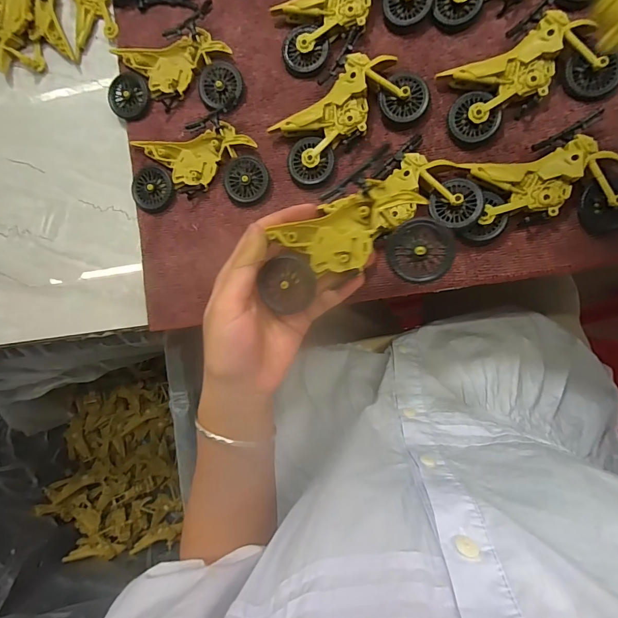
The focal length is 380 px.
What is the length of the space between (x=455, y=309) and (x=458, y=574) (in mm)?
467

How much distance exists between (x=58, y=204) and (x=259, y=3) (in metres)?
0.25

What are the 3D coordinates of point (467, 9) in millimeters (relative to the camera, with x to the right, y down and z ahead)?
(118, -224, 279)

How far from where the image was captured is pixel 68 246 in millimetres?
341

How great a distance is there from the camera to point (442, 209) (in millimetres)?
278

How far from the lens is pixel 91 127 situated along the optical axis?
33.1cm

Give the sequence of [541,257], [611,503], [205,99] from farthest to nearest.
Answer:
1. [205,99]
2. [541,257]
3. [611,503]

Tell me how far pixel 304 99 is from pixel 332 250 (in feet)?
0.50

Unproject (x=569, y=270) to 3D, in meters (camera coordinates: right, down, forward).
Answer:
(0.190, -0.028, 0.278)

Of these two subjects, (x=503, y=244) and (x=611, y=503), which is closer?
(x=611, y=503)

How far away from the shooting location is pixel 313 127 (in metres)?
0.29

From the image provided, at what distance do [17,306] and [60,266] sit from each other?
57 mm

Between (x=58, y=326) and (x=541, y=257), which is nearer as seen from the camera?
(x=541, y=257)

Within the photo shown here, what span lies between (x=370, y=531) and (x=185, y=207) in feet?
0.90

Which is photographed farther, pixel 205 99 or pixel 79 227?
pixel 79 227

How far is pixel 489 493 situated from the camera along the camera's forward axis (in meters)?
0.23

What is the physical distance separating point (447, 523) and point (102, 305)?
0.31m

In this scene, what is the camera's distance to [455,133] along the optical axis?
0.928ft

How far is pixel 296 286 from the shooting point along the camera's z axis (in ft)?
0.79

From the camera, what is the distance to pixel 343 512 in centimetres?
22.8

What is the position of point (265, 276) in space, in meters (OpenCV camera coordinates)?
(-0.028, -0.022, 0.245)

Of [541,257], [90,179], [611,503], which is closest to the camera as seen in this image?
[611,503]

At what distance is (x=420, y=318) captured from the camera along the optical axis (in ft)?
2.01
